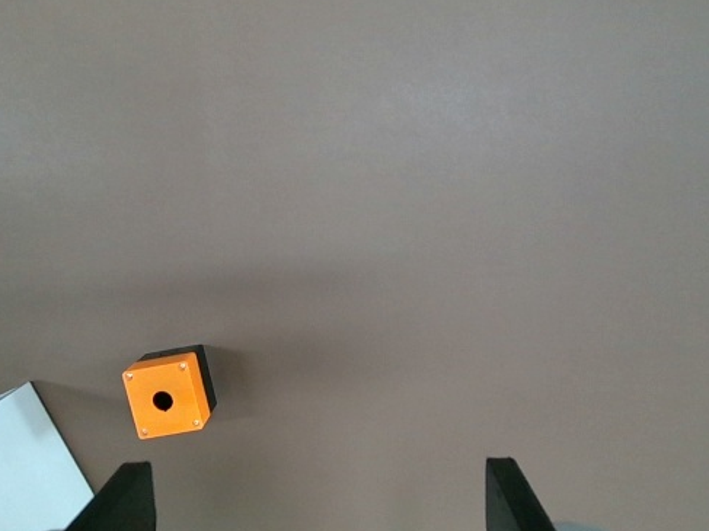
I need the actual distance from the point at 191,261 to the orange cube at pixel 168,396, not the on-screen one. (Unit: centimeters)
15.0
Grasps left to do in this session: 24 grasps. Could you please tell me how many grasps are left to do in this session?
There are 24 grasps left to do.
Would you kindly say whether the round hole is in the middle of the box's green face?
It is, but that face is orange, not green
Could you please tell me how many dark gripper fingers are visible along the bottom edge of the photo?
Two
What's the distance to the point at 553,287 from the camera position? (Unit: centimeters)
63.2
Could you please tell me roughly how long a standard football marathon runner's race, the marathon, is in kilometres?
About 42 kilometres
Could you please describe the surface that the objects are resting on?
A plain, smooth greyish surface
What distance separates the orange cube at pixel 168,396 from the camera? (Unit: centimeters)
60.7
